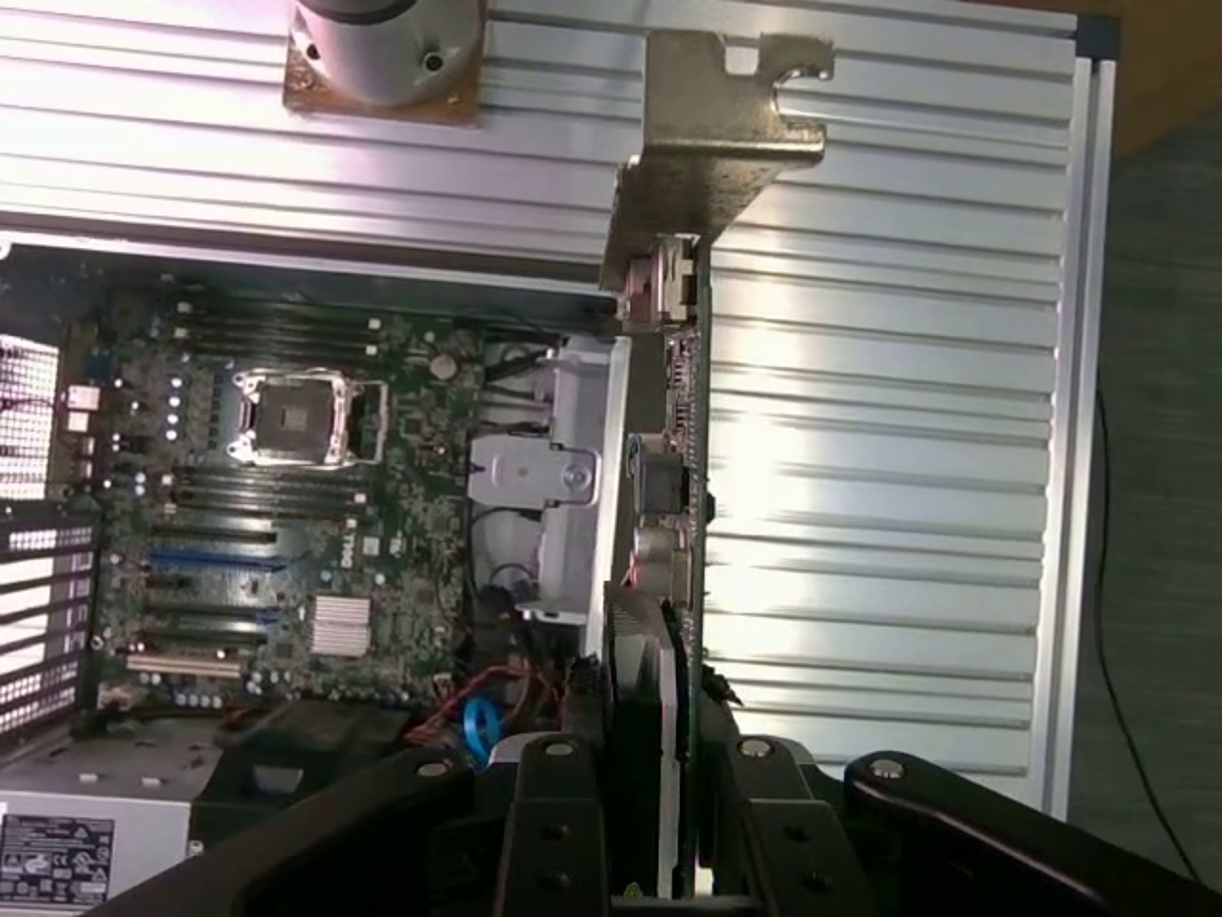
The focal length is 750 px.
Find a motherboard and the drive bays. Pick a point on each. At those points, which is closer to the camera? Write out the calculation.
Motherboard: pixel (247, 499), depth ≈ 58.8 cm
Drive bays: pixel (547, 486), depth ≈ 51.8 cm
Depths: 51.8 < 58.8
Closer: drive bays
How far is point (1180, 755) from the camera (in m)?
1.514
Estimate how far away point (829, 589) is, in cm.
63.3
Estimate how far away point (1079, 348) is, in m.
0.647
